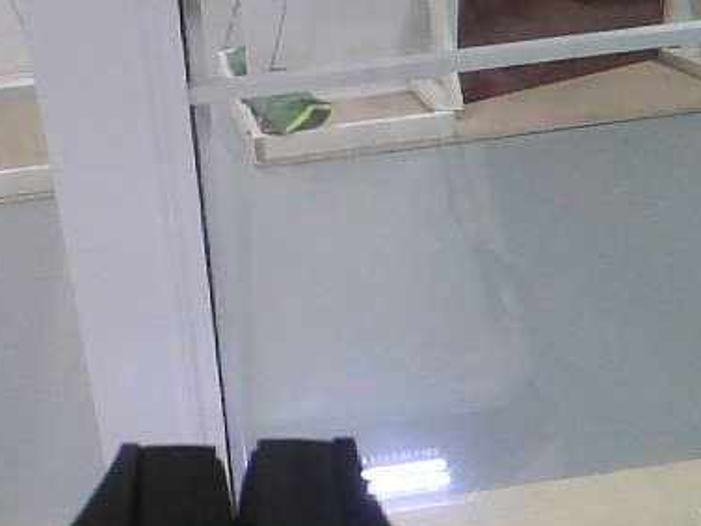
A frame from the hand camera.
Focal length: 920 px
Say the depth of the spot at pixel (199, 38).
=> Roughly 0.456 m.
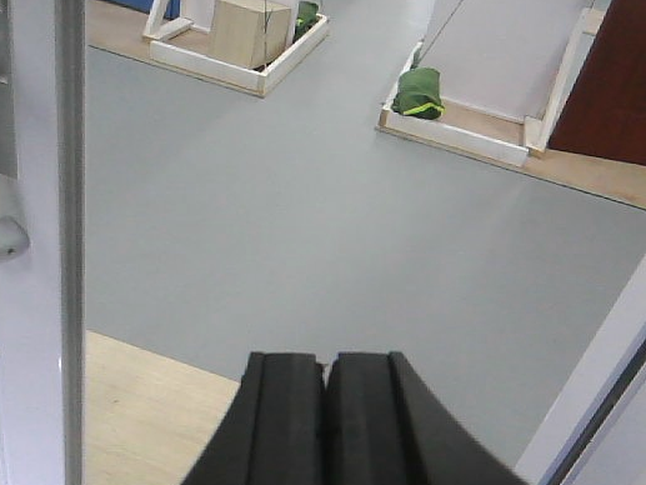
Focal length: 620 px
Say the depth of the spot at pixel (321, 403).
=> Roughly 0.095 m.
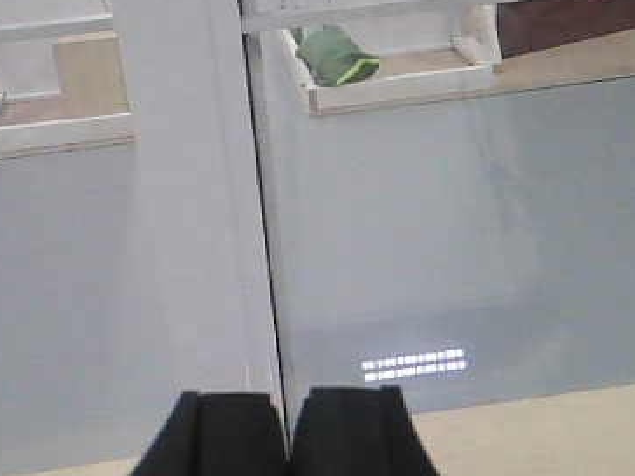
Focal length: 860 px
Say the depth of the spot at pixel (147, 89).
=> Roughly 0.501 m.
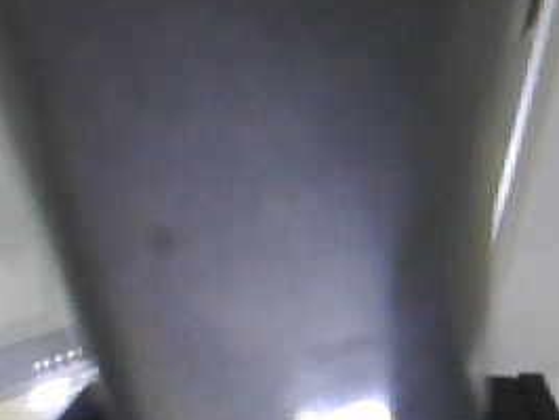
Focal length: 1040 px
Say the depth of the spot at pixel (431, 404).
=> Roughly 0.081 m.
